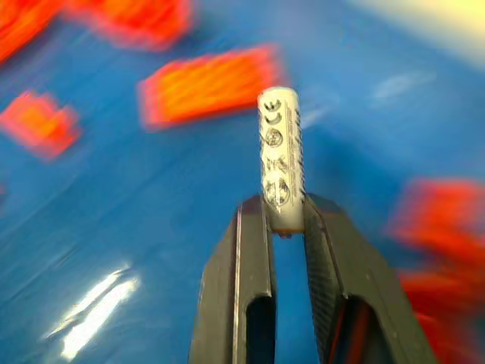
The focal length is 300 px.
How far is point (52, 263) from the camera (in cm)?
13.8
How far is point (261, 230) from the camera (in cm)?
7.4
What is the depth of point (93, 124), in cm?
16.1
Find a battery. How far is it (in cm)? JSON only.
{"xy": [280, 129], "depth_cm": 9.8}
